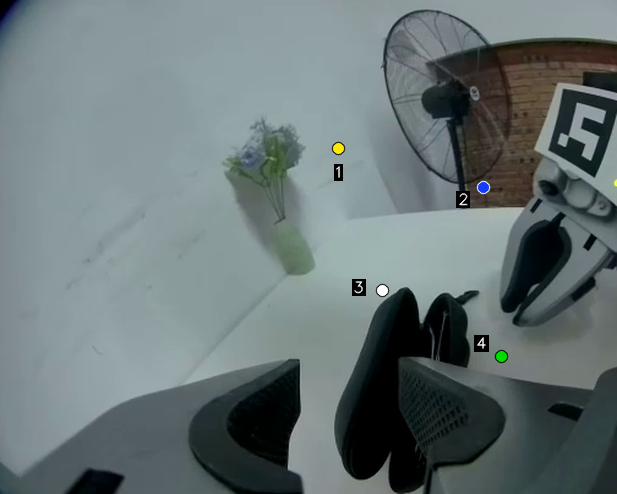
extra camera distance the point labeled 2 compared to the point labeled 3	34 in
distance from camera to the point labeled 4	4 in
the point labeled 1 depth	22 in
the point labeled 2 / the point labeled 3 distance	66 in
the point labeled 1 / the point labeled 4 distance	25 in
